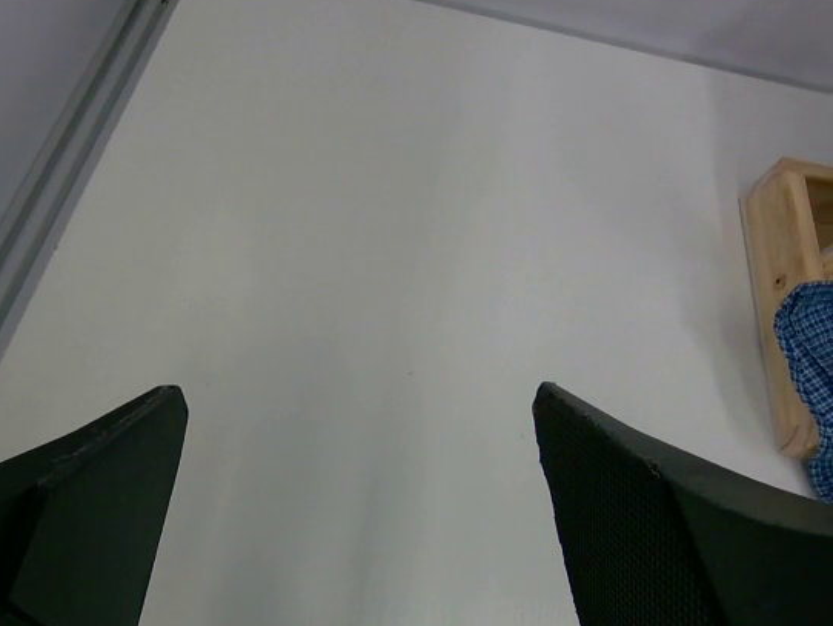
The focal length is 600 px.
Input: Tell me how far into the scene the shirt at column 810, row 369 sits, measured from the camera.
1) 38.4 cm
2) 19.8 cm
Output: 1
Input: left or right to line up w/ the shirt at column 810, row 369?
1) right
2) left
Output: 1
